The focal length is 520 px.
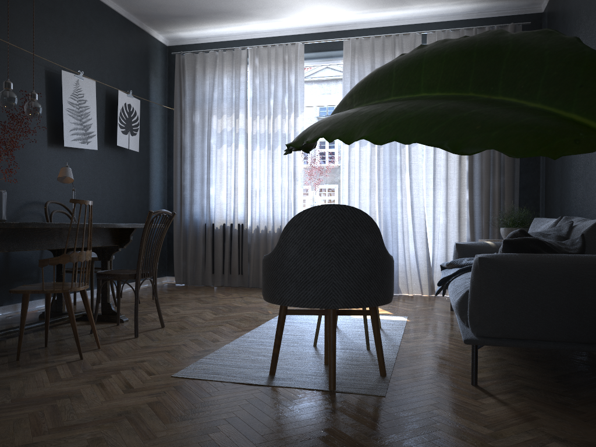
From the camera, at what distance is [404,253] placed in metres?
5.48

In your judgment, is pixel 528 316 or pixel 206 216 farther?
pixel 206 216

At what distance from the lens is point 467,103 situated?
246mm

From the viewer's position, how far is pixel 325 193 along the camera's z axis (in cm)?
614

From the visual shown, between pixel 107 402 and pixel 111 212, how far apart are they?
359 centimetres

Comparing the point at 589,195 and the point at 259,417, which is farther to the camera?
the point at 589,195

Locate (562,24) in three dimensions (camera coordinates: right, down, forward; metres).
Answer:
(2.31, -1.81, 4.51)

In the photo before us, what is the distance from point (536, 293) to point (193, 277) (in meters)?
4.62

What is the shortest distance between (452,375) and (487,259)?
63cm

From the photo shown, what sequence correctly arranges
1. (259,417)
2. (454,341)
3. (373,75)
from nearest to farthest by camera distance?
(373,75) < (259,417) < (454,341)

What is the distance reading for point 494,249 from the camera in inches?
165

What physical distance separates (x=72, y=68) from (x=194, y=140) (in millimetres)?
1704

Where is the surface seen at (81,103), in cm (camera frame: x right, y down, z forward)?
(-198, -117, 473)

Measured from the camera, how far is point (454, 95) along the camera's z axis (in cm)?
27

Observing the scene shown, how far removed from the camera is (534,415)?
197 centimetres

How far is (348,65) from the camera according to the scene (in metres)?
5.68

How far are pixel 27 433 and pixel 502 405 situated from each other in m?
1.77

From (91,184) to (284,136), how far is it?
211cm

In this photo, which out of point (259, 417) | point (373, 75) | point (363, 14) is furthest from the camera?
point (363, 14)

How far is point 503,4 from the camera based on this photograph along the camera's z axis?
17.3 feet

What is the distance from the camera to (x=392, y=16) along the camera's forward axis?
18.3 ft

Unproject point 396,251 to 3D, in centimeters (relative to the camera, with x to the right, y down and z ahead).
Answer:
(104, 21, 548)

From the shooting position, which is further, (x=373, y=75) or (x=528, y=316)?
(x=528, y=316)
